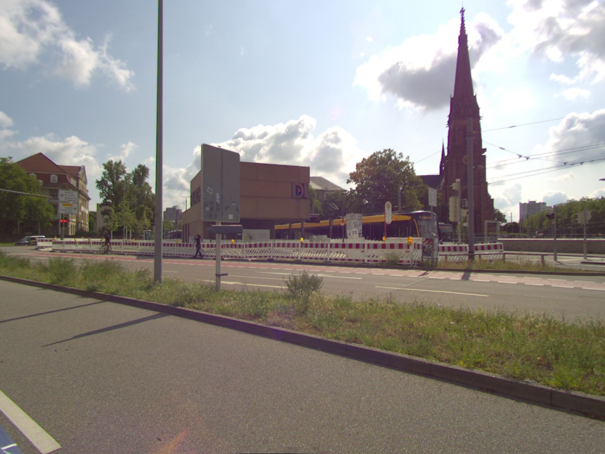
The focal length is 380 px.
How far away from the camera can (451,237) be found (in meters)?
43.3

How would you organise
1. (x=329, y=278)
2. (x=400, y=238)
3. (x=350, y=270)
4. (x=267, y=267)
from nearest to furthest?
(x=329, y=278), (x=350, y=270), (x=267, y=267), (x=400, y=238)

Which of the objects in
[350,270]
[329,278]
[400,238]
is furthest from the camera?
[400,238]

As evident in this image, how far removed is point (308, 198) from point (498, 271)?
20745 mm

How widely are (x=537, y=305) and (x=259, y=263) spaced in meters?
15.2

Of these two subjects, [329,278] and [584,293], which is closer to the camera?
[584,293]

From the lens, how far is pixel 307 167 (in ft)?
113

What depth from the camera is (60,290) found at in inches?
380

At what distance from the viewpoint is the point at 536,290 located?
1057 cm

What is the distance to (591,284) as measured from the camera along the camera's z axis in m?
11.6

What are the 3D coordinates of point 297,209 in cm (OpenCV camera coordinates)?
(-53, -157, 3373)

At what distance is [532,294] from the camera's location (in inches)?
384

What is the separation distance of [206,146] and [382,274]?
29.8 feet

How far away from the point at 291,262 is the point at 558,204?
17881 mm

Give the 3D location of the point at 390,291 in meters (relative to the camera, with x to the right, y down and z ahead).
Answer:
(2.36, 1.69, 10.33)

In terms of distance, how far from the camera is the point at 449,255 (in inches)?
728

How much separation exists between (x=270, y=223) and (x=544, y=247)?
93.2ft

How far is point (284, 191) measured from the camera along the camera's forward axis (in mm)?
33339

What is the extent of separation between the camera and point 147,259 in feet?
86.3

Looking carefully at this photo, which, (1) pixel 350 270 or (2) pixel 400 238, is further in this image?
(2) pixel 400 238

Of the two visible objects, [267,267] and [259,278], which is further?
[267,267]

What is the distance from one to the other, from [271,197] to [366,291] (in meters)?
23.3

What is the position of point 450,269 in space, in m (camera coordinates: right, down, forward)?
(5.94, 1.65, 15.65)
